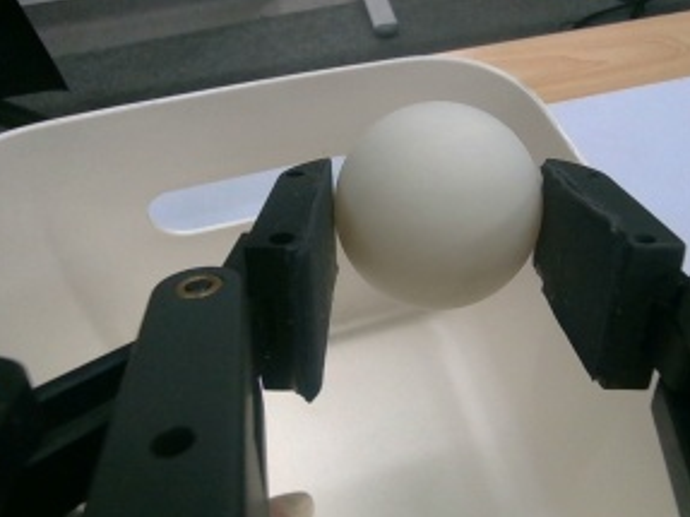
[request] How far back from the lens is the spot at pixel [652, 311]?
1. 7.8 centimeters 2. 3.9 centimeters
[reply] 1. 7.8 centimeters
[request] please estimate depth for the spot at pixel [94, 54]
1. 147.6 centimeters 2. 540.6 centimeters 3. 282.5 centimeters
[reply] 1. 147.6 centimeters
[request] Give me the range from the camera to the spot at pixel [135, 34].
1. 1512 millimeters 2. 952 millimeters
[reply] 1. 1512 millimeters
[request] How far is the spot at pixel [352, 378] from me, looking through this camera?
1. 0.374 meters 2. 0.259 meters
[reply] 2. 0.259 meters
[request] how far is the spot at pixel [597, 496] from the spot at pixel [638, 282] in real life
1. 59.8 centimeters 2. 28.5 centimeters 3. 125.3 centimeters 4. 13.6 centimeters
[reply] 4. 13.6 centimeters
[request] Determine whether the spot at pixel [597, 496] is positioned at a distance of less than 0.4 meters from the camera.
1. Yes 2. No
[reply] 1. Yes
